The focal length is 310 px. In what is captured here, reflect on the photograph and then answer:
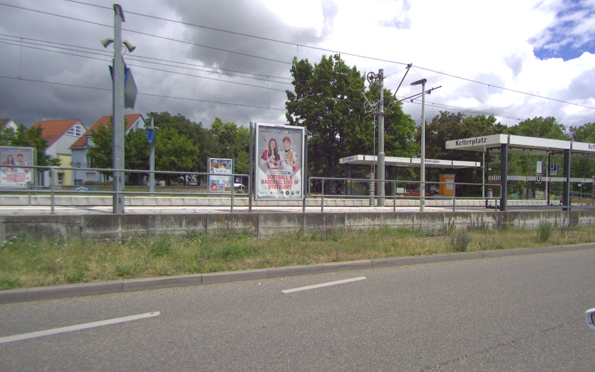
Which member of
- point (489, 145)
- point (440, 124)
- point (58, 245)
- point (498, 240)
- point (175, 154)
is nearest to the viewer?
point (58, 245)

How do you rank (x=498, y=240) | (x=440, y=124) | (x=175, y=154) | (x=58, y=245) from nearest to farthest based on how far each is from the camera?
(x=58, y=245)
(x=498, y=240)
(x=440, y=124)
(x=175, y=154)

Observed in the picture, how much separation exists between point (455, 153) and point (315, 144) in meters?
15.0

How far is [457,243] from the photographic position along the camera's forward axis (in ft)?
22.6

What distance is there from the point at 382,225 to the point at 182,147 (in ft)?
108

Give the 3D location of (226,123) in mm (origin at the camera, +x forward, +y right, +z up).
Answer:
(61461, -14125, 11832)

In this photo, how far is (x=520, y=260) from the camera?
660 cm

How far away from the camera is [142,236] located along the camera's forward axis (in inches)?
255

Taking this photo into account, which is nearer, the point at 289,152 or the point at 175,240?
the point at 175,240

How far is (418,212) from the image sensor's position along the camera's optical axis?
30.7 ft

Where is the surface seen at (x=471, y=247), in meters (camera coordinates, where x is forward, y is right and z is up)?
(7.01, 3.98, -1.35)

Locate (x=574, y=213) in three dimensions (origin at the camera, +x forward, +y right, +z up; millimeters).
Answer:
(12379, 11228, -1075)

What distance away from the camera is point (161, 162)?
35768 mm

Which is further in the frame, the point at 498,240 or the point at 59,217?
the point at 498,240

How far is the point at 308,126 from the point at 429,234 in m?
20.6

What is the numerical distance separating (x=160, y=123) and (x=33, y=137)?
14.4 metres

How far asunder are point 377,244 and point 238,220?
128 inches

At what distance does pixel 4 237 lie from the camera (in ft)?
18.7

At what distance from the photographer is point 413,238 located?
787 centimetres

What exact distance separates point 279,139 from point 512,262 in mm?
5750

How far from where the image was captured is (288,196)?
795 cm

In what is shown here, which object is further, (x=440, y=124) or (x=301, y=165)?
(x=440, y=124)

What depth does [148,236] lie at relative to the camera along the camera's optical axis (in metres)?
6.51
